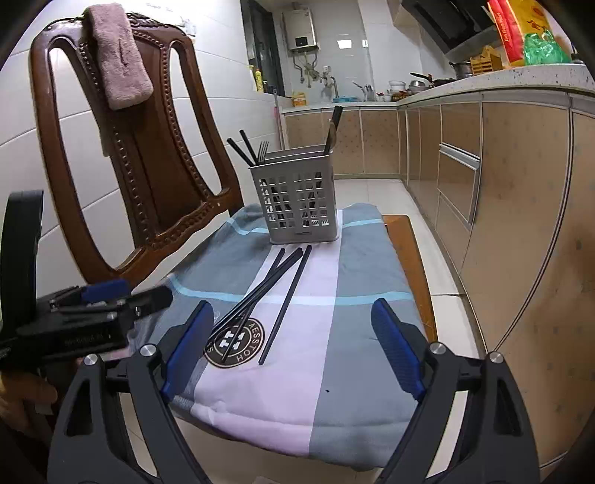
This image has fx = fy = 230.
Operator: For this image, is the surface at <318, 400> less than 30 cm away from the camera?
A. Yes
B. No
Robot: A.
Operator: What's the distance from my viewpoint to the surface at <99, 268>?
A. 14.2 cm
B. 22.4 cm
C. 9.0 cm
D. 35.3 cm
Robot: B.
Operator: Need the closer of the surface at <383, 74> and the surface at <350, 96> to the camera.
A. the surface at <350, 96>
B. the surface at <383, 74>
Robot: B.
Operator: How far is the surface at <446, 264> from where the picture was taken?
A. 57.1 cm
B. 91.8 cm
Robot: B.
Operator: The surface at <345, 117> — depth?
A. 61.6 cm
B. 133.5 cm
C. 90.7 cm
D. 196.6 cm
Robot: D.
Operator: How far does the surface at <446, 264> sit from the surface at <155, 354>?
A. 115.3 cm
B. 25.1 cm
C. 41.7 cm
D. 69.4 cm
Robot: A.
Operator: In this picture, how far from the camera is the surface at <155, 354>?
A. 6.7 cm
B. 13.4 cm
Robot: A.
